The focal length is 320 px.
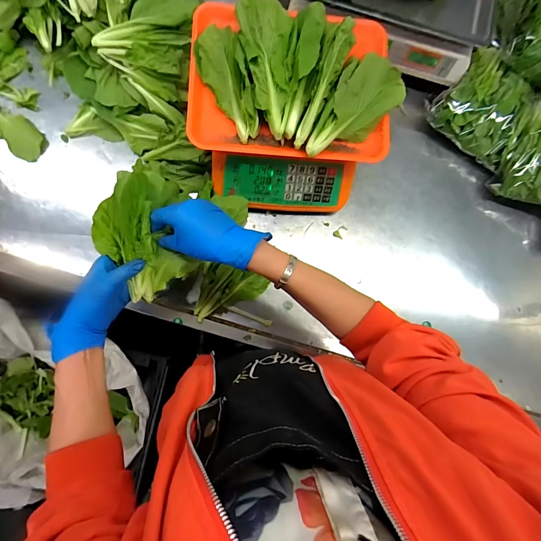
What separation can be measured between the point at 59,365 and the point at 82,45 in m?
0.508

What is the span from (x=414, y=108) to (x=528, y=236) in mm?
362

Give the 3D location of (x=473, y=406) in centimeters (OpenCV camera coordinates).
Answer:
(16.8, 11.3, 26.7)

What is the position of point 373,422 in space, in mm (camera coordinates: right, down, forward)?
(81, 119, 253)

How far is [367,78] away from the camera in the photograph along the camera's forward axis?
461 millimetres

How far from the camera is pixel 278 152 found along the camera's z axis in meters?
0.475

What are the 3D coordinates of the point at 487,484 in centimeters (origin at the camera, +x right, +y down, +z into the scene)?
(13.1, 12.9, 19.5)

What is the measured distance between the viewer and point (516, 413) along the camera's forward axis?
0.272 meters

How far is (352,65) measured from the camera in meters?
0.450

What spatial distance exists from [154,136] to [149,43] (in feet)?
0.460

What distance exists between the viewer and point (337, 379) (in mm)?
346

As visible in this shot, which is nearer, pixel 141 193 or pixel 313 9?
pixel 141 193

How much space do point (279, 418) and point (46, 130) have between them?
621 millimetres

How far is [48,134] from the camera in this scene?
570mm

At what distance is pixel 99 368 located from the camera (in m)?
0.414

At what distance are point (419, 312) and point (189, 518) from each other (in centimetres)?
52.1

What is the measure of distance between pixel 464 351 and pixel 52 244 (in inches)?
30.32

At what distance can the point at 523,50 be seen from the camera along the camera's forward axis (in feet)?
1.846

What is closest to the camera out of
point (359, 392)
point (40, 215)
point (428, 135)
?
point (359, 392)

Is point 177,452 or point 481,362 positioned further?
point 481,362

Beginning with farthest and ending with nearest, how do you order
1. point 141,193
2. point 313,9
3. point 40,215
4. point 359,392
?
point 40,215, point 313,9, point 141,193, point 359,392

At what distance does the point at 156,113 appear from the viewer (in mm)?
552

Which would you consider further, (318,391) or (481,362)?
(481,362)
